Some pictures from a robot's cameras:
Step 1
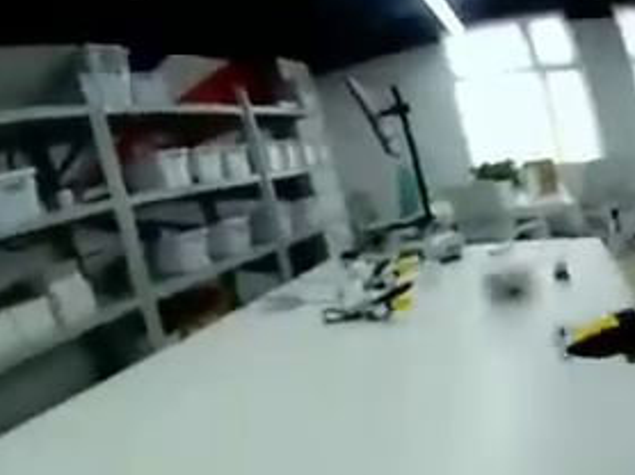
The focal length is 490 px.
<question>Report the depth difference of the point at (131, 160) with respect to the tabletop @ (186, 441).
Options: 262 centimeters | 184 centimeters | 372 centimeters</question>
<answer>262 centimeters</answer>
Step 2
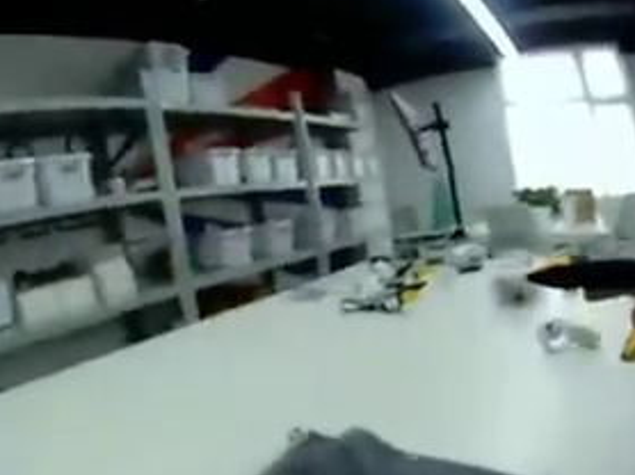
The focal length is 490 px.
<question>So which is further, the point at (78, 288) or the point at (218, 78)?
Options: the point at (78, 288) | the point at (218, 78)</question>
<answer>the point at (218, 78)</answer>
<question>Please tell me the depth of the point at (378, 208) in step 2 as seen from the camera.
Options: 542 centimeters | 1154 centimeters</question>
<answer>542 centimeters</answer>
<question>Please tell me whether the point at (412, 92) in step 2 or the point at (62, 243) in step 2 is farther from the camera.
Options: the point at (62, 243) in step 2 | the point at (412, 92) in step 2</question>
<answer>the point at (412, 92) in step 2</answer>
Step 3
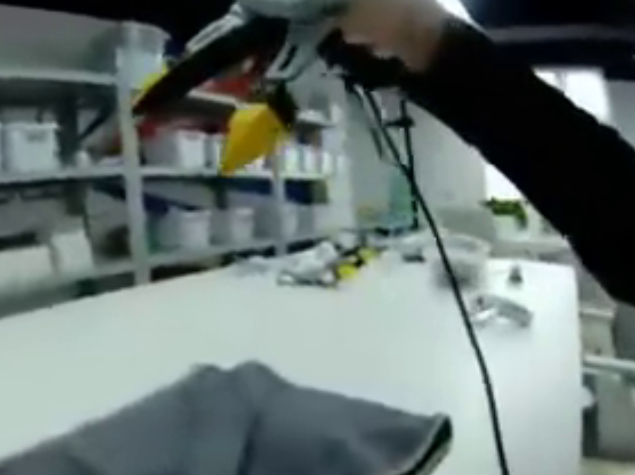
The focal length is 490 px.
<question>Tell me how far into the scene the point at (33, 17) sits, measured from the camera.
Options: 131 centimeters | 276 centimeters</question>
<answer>276 centimeters</answer>
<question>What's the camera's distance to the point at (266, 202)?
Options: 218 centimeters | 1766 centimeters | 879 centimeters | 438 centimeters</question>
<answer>438 centimeters</answer>
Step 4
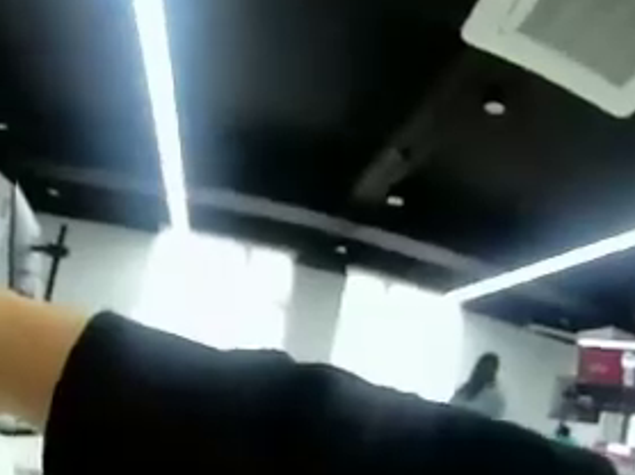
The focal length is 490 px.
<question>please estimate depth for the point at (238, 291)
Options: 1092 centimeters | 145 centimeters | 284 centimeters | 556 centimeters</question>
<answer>556 centimeters</answer>
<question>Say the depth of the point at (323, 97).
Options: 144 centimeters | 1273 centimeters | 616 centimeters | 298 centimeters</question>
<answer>298 centimeters</answer>
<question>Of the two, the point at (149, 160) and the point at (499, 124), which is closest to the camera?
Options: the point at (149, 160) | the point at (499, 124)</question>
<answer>the point at (499, 124)</answer>
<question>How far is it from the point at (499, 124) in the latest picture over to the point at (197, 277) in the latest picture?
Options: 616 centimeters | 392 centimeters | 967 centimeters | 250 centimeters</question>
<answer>392 centimeters</answer>
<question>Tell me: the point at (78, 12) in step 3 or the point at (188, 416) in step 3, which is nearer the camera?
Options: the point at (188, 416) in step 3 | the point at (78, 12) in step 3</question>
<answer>the point at (188, 416) in step 3</answer>
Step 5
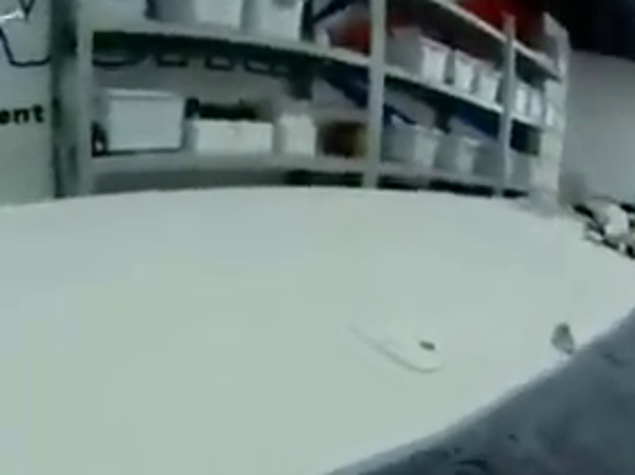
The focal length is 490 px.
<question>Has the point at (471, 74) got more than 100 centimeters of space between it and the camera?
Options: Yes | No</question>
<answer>Yes</answer>
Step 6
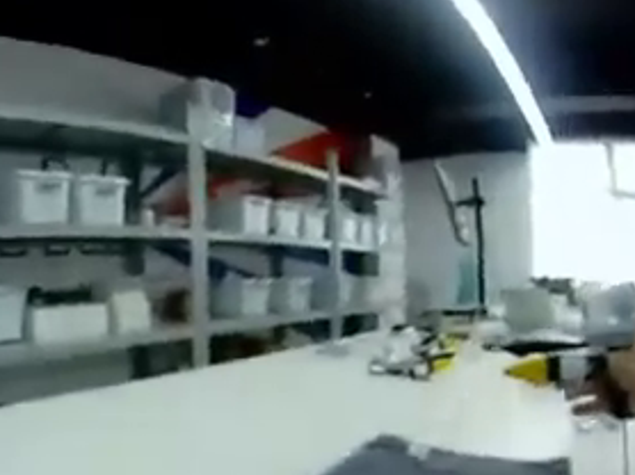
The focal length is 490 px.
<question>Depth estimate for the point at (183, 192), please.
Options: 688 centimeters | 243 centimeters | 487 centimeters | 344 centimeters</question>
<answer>344 centimeters</answer>
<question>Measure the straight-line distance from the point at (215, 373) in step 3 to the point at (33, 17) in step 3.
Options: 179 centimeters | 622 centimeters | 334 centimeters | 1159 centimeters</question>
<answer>334 centimeters</answer>
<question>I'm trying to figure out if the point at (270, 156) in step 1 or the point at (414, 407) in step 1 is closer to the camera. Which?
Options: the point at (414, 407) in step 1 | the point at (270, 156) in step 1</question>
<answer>the point at (414, 407) in step 1</answer>
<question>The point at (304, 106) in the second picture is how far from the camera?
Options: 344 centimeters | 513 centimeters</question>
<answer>513 centimeters</answer>
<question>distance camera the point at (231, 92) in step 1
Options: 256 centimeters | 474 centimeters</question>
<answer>474 centimeters</answer>
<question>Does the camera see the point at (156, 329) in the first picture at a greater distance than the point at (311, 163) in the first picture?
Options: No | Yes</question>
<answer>No</answer>
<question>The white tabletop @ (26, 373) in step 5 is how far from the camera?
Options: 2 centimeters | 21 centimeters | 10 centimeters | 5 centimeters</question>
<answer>21 centimeters</answer>
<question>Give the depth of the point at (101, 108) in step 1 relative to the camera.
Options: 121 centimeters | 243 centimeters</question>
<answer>243 centimeters</answer>
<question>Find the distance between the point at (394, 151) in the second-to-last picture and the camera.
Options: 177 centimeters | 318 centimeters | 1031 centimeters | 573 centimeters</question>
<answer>318 centimeters</answer>
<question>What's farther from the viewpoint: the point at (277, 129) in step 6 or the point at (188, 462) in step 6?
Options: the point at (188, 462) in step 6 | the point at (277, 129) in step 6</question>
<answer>the point at (277, 129) in step 6</answer>
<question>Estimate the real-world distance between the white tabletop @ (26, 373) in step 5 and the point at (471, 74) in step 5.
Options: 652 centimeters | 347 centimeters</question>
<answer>347 centimeters</answer>
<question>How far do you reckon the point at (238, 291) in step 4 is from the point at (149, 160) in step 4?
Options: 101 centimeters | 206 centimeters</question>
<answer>206 centimeters</answer>
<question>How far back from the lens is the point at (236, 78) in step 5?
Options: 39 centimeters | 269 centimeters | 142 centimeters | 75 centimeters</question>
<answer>269 centimeters</answer>
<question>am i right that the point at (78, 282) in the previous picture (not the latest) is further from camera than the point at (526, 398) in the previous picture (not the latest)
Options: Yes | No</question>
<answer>Yes</answer>
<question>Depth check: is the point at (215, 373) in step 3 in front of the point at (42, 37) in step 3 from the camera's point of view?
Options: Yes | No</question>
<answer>Yes</answer>
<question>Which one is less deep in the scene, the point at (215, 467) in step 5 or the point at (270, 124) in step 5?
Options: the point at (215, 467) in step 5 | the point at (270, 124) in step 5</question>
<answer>the point at (215, 467) in step 5</answer>
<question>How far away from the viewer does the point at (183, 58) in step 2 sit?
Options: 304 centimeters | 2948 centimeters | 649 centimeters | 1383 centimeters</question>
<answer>304 centimeters</answer>
